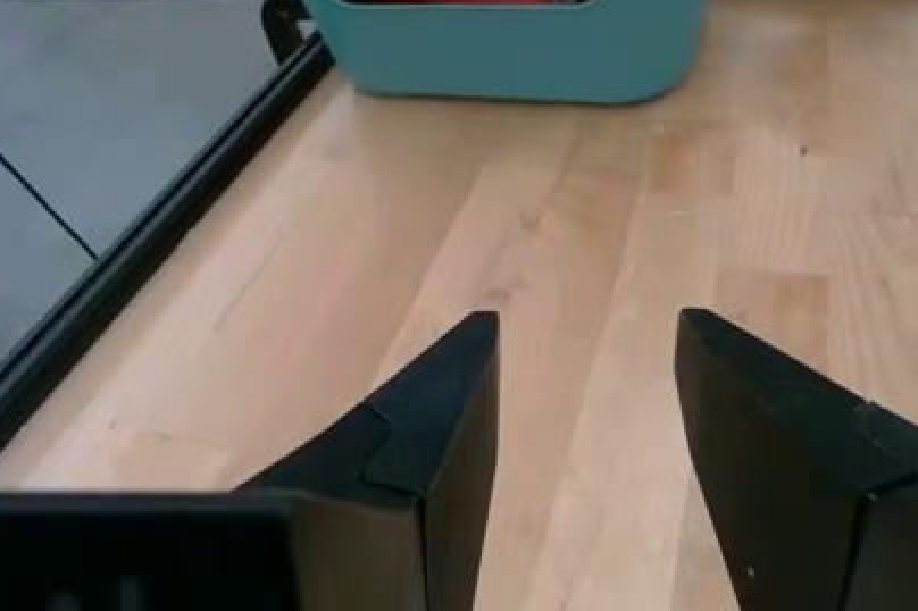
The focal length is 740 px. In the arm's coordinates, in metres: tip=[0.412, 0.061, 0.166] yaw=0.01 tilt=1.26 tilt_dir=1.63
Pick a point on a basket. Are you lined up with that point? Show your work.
Basket: at (519, 39)
Going straight down, the gripper lands: below the picture
Error right in the picture ≈ -0.029 m
Error up in the picture ≈ 0.325 m
Picture right, in the arm's axes = (cos(yaw), sin(yaw)) = (cos(0.01), sin(0.01)) = (1.000, 0.010)
Picture up, in the arm's axes = (-sin(yaw), cos(yaw)) = (-0.010, 1.000)
Move = error right · picture right + error up · picture up = -0.029 · (1.000, 0.010) + 0.325 · (-0.010, 1.000) = (-0.032, 0.325) m
New position = tip + move = (0.412, 0.061) + (-0.032, 0.325) = (0.380, 0.386) m
Distance to move = √((-0.032)² + 0.325²) = 0.327 m
Lined up (within 0.02 m)? 0.327 ≥ 0.02, so no
